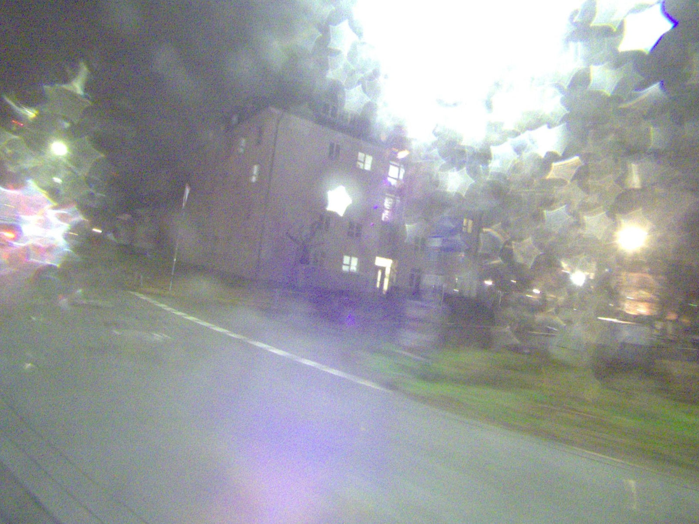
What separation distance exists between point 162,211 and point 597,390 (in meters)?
66.4

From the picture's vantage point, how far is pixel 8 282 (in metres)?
11.8

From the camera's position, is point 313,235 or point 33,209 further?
point 33,209

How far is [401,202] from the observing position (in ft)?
125

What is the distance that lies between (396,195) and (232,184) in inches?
551

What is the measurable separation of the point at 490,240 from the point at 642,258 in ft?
230

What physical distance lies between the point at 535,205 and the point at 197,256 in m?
38.9

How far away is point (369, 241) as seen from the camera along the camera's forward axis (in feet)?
116

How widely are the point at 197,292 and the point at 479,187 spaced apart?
11.9 meters

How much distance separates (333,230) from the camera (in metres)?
33.6

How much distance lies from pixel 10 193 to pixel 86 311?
30.0m

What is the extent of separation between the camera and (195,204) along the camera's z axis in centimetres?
4699

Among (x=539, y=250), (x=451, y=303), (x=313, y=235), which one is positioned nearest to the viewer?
(x=451, y=303)

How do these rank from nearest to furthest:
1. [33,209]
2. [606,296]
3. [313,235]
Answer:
[606,296]
[313,235]
[33,209]

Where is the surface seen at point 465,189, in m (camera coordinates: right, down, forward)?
(1.84, -1.11, 6.87)

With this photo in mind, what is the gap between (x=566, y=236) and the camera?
6826cm

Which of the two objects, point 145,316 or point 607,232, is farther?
point 145,316

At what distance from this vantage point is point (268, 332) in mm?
9557

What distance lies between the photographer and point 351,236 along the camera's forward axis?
1365 inches

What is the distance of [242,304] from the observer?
48.7 feet

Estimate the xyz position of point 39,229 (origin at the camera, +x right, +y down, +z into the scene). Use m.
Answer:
(-22.97, -2.31, 32.27)

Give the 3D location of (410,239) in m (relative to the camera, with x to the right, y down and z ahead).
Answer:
(5.31, -1.85, 37.84)

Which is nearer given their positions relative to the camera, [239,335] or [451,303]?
[239,335]
